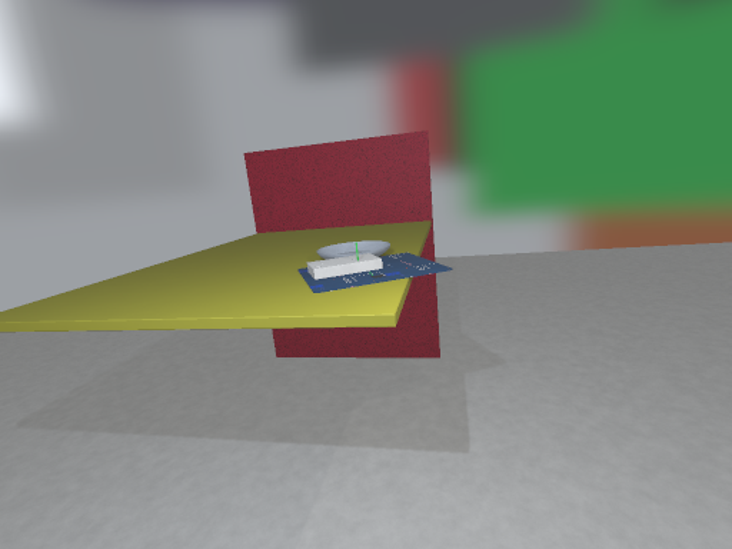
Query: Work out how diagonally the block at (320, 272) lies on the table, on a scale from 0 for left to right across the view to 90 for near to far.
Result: around 18°
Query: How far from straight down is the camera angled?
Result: around 77°
